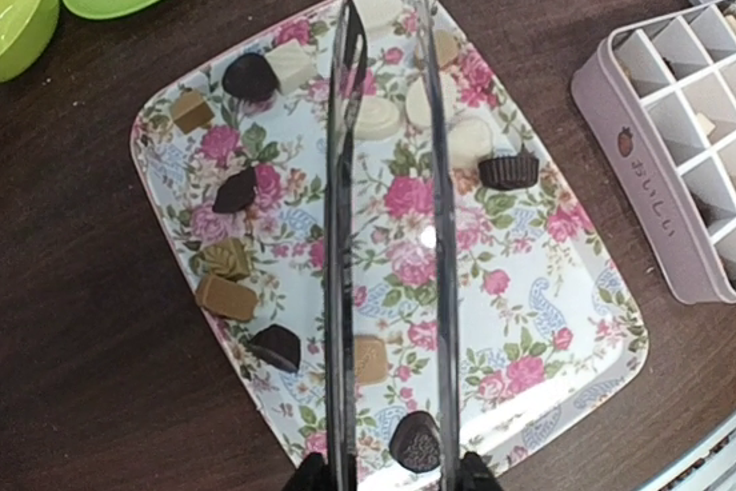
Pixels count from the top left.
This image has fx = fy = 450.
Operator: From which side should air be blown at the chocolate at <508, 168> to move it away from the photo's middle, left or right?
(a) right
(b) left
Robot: (b)
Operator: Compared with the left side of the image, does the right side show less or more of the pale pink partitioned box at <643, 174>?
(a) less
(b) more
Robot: (b)
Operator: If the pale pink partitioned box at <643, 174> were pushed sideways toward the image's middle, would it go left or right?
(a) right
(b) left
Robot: (b)
